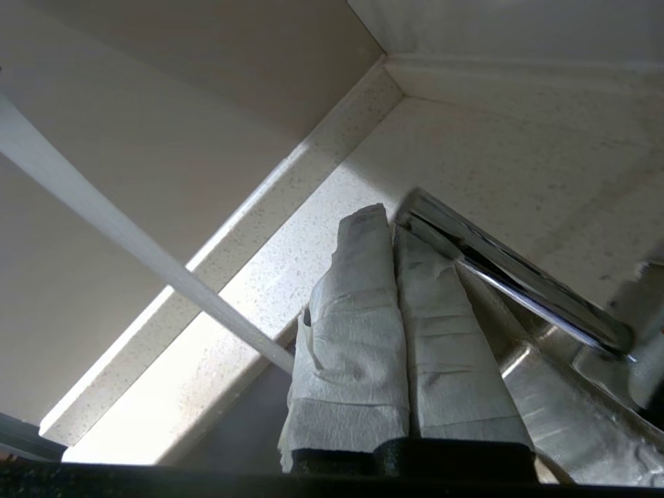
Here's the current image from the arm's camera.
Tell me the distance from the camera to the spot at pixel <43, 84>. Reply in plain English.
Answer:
0.403 m.
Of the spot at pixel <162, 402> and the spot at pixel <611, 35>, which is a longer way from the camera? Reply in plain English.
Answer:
My answer is the spot at pixel <162, 402>.
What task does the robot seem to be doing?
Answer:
Operating a faucet at a sink
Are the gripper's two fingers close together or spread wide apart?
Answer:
Close together
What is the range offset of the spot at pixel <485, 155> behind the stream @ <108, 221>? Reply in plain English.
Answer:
It's 0.173 m farther away.
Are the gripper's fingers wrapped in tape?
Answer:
Yes, both fingers are wrapped in pale tape.
